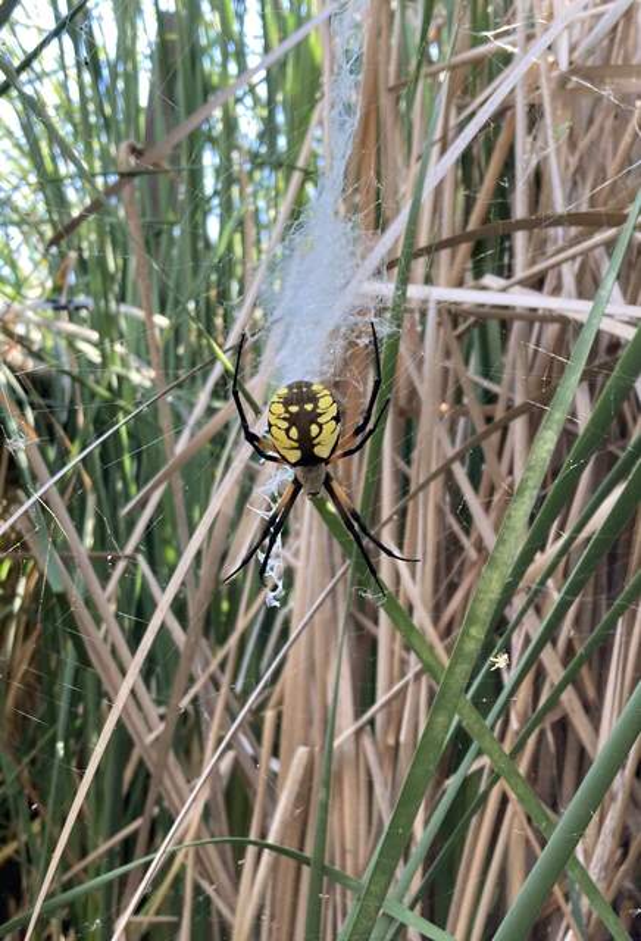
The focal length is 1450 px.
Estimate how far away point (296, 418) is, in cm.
29.3
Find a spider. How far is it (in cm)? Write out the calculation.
Pixel: (310, 453)
Edges: (305, 383), (381, 591)
Apparent span = sqrt((381 - 305)^2 + (591 - 383)^2) = 221 px
Actual span ≈ 4.6 cm
Distance from the camera = focal length * actual span / apparent span = 1450 * 4.6 / 221 = 30.2 cm
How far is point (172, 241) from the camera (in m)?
0.330
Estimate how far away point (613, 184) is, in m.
0.277
